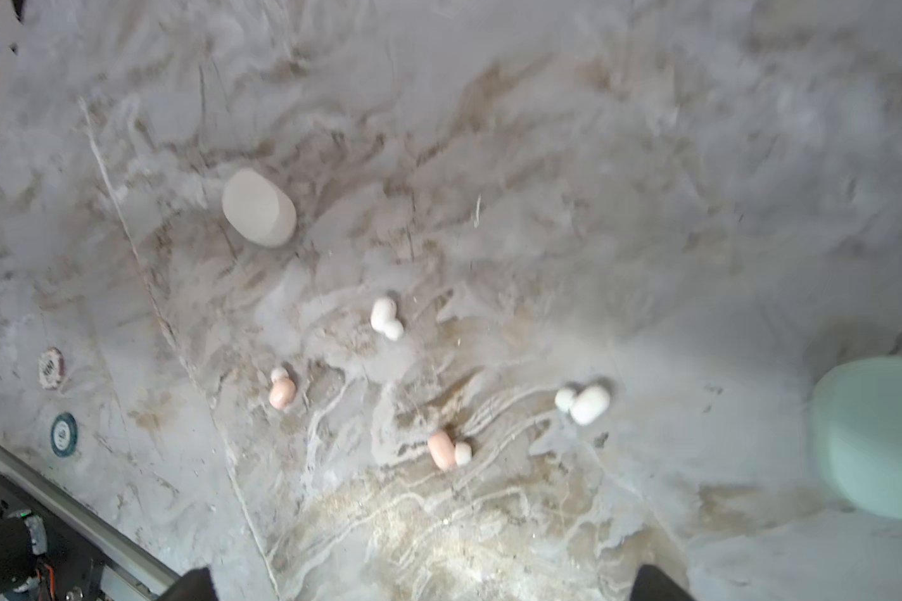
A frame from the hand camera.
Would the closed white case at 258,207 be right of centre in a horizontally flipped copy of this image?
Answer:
yes
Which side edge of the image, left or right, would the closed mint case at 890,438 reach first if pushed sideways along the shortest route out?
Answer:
right
